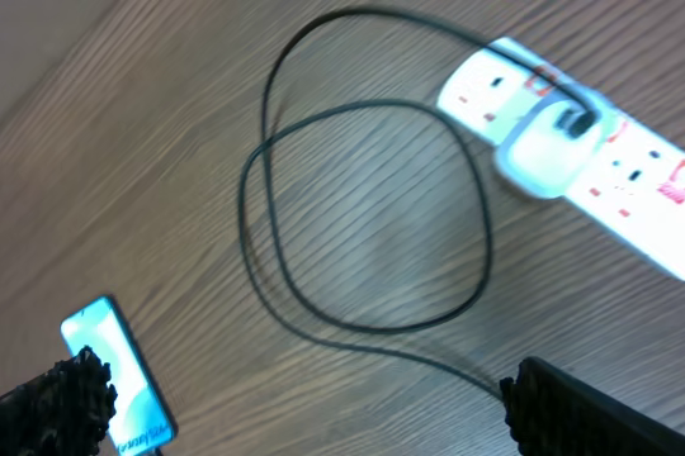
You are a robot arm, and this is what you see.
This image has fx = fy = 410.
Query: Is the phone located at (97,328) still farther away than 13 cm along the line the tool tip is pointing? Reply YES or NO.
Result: YES
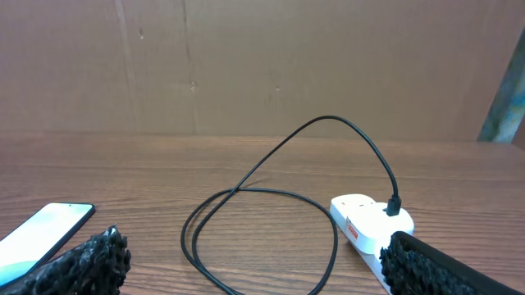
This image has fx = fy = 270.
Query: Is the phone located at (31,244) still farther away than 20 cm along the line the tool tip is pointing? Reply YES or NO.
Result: NO
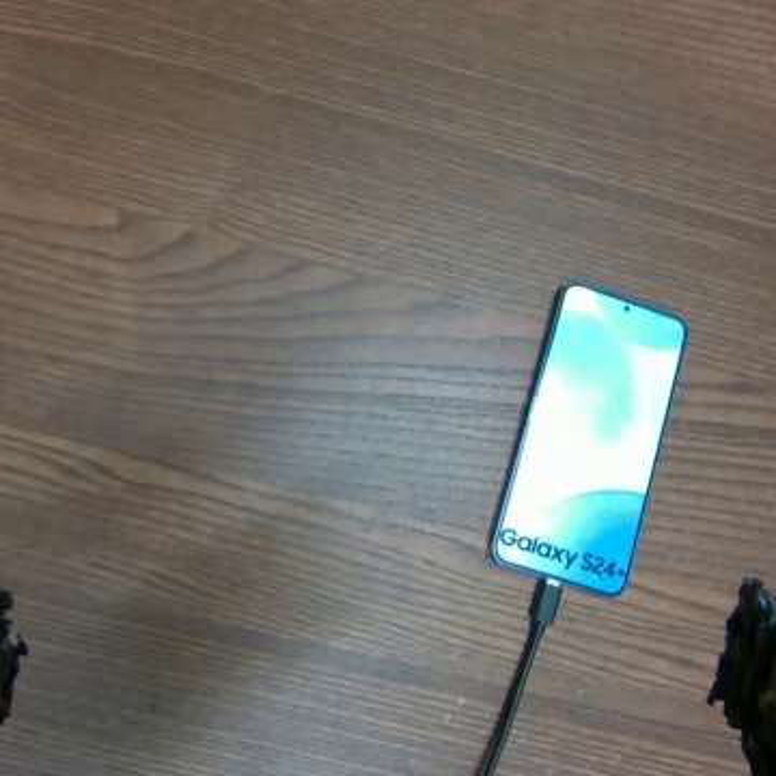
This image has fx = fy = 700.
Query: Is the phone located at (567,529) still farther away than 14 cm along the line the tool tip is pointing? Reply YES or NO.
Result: YES
